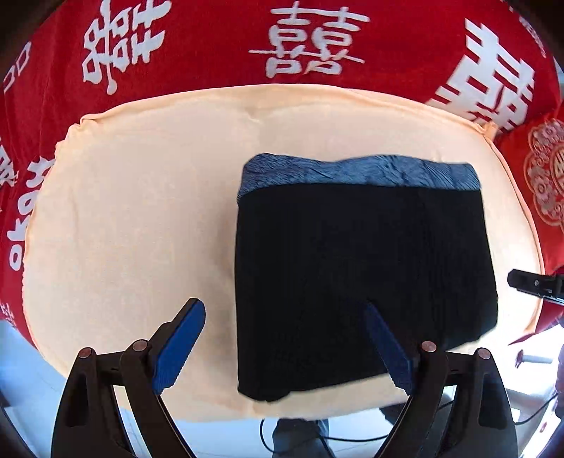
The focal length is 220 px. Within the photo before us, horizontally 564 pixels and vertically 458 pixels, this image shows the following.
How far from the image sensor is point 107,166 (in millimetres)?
258

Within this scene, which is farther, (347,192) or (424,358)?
(347,192)

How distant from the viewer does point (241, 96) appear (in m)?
0.306

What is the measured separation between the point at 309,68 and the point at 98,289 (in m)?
0.450

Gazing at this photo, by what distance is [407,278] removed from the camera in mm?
153

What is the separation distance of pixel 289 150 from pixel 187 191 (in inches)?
5.91

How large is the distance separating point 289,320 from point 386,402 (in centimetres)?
22.1

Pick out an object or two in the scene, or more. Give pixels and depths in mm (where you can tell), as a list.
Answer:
- folded black pants (363, 264): 156 mm
- red embroidered pillow (543, 183)
- cream cushion (140, 211): 244 mm

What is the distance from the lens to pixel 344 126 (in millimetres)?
296

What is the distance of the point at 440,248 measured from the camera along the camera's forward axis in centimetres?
15.7

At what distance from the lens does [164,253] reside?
0.763 ft

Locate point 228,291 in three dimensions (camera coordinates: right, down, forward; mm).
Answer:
(-59, 56, 228)

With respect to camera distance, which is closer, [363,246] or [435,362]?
[435,362]

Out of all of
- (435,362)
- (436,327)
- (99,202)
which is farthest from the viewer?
(99,202)

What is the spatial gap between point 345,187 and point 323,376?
151 millimetres

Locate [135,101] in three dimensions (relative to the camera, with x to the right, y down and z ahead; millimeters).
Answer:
(-277, -261, 276)

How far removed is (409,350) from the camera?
0.210 feet

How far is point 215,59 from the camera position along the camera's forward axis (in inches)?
9.83
